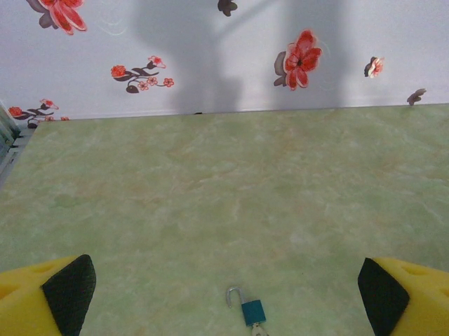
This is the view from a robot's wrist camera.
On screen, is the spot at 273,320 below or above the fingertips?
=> below
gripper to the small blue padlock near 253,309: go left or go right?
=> right
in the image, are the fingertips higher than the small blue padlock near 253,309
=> yes
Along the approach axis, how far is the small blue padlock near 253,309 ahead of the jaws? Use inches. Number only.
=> 5.4
